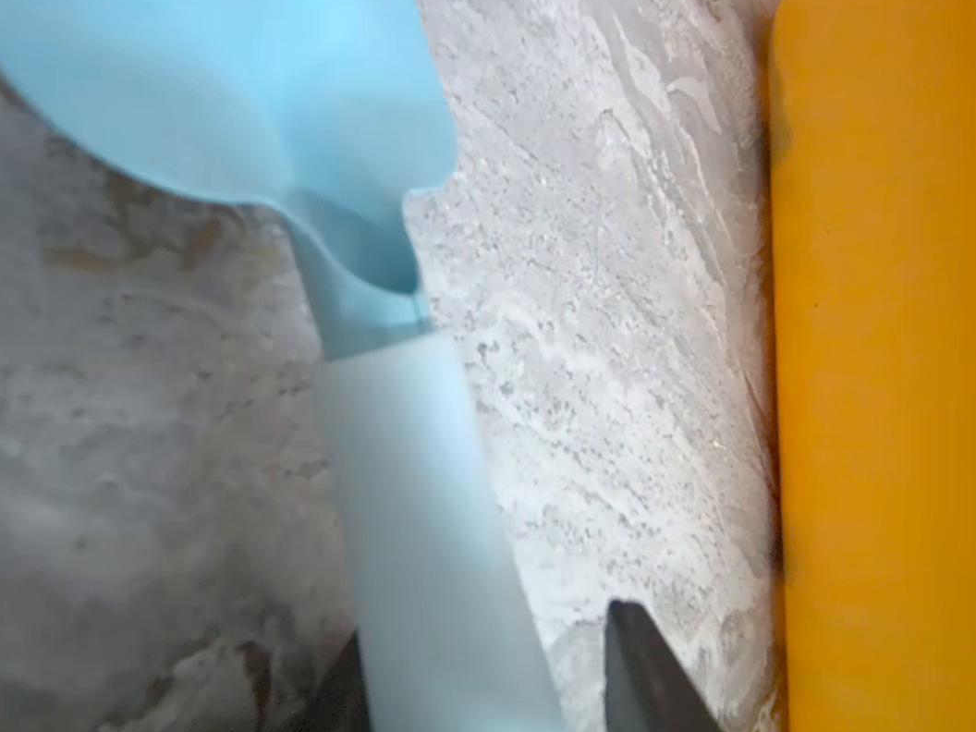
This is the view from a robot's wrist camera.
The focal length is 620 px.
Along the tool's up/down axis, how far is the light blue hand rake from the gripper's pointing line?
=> 81 mm up
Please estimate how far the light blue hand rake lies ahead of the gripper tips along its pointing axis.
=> ~18 mm
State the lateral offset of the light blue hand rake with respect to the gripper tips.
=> 39 mm to the left
